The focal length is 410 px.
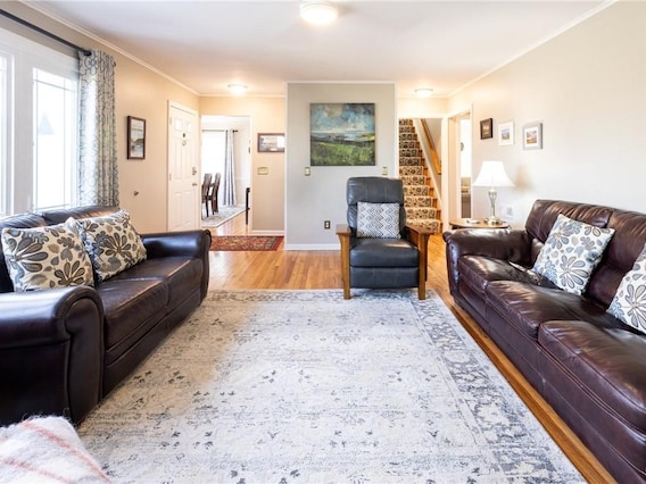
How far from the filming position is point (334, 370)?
2.32 meters

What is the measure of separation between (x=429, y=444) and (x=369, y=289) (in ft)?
7.09

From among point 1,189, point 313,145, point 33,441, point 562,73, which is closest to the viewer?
point 33,441

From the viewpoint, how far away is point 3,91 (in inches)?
116

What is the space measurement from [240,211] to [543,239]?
29.8 ft

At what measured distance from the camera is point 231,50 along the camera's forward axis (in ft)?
14.4

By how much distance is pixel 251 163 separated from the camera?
23.7 ft

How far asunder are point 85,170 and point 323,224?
10.7ft

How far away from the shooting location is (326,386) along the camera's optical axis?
2139mm

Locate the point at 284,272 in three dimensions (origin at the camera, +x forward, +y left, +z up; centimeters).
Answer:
(475, 44, -35)

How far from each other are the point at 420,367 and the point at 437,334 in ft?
1.82

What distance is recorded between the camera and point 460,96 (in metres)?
6.33

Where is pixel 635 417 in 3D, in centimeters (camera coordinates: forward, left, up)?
(129, -99, -56)

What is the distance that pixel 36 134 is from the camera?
3280mm

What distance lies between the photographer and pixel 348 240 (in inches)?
144

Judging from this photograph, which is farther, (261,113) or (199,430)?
(261,113)

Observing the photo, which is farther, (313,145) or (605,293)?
(313,145)

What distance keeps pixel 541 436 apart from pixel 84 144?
4022mm

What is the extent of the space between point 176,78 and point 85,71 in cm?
219

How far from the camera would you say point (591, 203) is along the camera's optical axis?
3245 millimetres

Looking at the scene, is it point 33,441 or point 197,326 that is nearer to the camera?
point 33,441

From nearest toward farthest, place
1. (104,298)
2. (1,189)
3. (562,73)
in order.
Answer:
(104,298), (1,189), (562,73)

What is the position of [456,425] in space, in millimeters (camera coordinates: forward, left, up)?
(1792, -586, -804)
